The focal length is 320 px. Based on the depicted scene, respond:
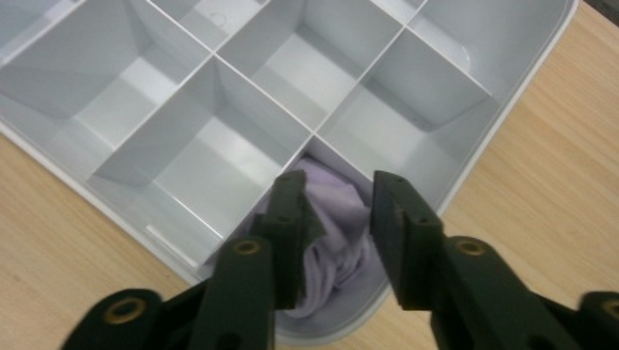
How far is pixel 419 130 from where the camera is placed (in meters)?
0.22

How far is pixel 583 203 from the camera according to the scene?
0.23 metres

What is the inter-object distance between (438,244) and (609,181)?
0.826 ft

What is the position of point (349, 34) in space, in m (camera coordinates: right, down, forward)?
(0.026, -0.089, 0.200)

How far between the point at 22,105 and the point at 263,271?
17.7cm

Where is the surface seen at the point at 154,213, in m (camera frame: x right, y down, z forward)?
(-0.091, 0.023, 0.186)

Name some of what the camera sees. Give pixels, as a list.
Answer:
- lilac cloth [336,241]

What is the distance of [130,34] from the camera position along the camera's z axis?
0.600 ft

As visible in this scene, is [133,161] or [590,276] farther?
[590,276]

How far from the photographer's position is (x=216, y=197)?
0.19 meters

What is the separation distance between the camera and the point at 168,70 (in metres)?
0.20

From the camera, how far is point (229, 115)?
0.661ft

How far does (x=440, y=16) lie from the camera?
0.23 m

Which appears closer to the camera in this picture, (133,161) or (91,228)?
(133,161)

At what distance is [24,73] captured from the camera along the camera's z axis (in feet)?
0.49

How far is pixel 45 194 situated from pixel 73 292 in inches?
2.32

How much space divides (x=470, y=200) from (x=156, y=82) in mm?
222

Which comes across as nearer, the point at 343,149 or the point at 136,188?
the point at 136,188
